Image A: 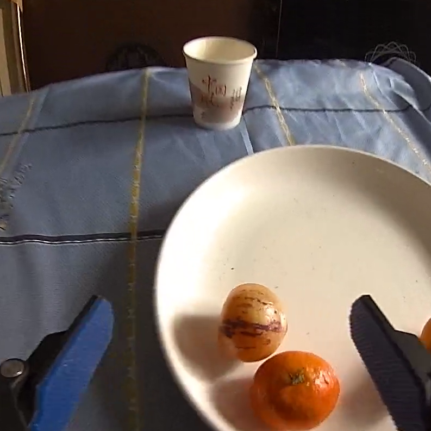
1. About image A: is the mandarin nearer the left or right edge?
Right
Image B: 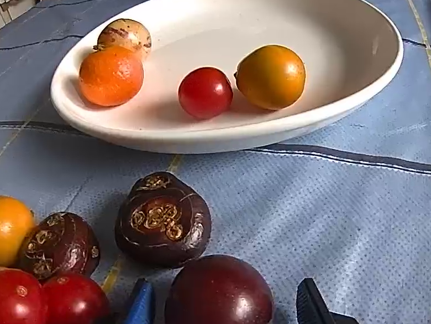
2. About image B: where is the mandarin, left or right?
Left
